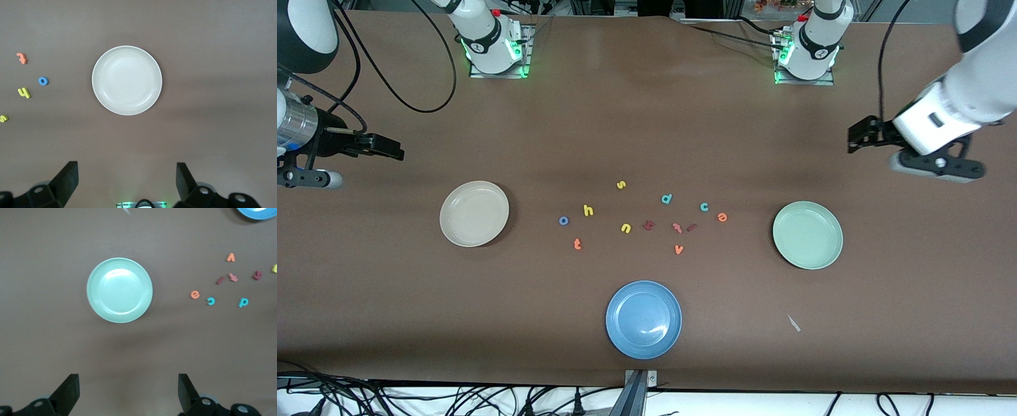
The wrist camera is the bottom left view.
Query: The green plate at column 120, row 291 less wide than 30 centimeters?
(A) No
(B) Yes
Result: B
